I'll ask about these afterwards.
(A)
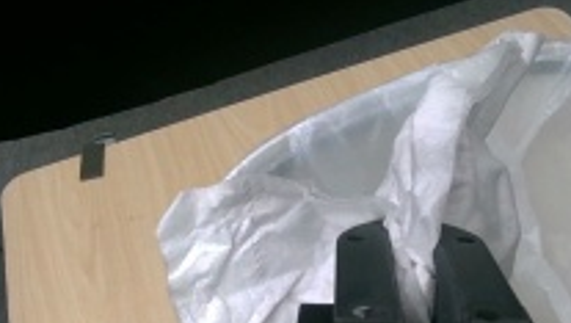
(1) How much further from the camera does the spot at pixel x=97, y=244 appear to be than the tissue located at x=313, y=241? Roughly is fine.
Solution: 39 cm
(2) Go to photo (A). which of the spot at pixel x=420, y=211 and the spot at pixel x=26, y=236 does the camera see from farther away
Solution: the spot at pixel x=26, y=236
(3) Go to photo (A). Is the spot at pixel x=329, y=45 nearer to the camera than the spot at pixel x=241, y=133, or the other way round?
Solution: the spot at pixel x=241, y=133
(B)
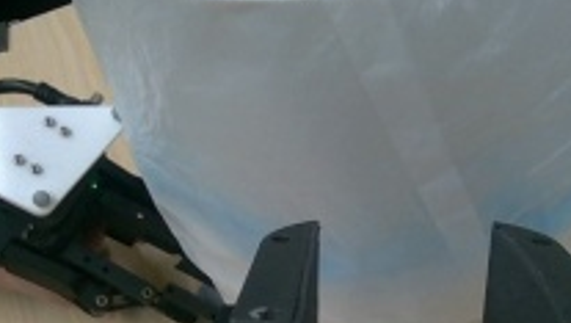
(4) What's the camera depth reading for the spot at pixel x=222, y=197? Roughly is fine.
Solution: 18 cm
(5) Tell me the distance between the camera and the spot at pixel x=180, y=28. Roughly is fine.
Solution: 14 cm
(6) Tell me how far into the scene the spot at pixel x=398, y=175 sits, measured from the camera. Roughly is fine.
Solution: 15 cm
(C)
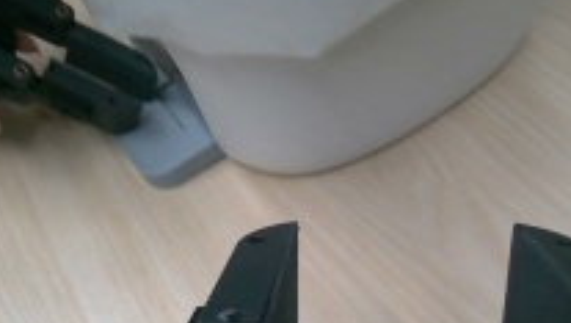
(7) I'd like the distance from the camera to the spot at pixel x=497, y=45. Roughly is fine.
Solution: 26 cm
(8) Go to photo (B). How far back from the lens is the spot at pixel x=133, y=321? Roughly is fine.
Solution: 36 cm
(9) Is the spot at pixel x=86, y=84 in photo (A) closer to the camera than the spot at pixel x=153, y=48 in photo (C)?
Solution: no
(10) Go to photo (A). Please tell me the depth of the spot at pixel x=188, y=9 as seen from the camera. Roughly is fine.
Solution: 128 cm
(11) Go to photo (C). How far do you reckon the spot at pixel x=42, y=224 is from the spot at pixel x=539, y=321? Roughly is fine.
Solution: 24 cm
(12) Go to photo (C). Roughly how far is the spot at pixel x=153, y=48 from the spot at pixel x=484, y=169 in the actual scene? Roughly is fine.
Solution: 16 cm
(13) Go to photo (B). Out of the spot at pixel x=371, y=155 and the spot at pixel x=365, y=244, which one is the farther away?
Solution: the spot at pixel x=365, y=244
